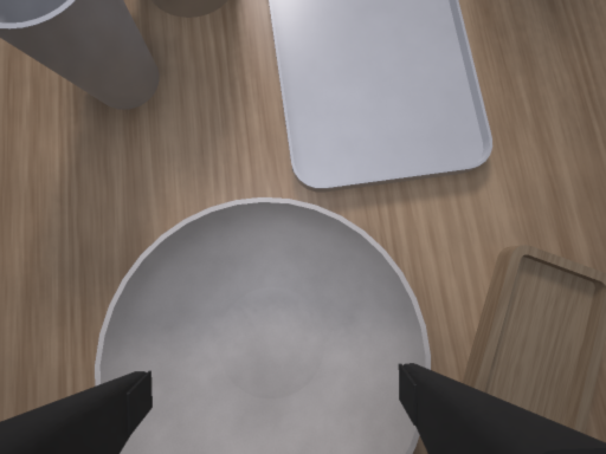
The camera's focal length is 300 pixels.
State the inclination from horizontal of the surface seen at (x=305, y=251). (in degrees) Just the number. 38
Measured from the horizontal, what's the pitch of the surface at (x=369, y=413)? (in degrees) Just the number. 47
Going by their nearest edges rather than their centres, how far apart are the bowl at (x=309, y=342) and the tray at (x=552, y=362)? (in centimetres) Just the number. 5.3
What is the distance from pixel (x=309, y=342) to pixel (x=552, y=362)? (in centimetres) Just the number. 17.0
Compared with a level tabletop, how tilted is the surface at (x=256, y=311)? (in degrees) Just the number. 0
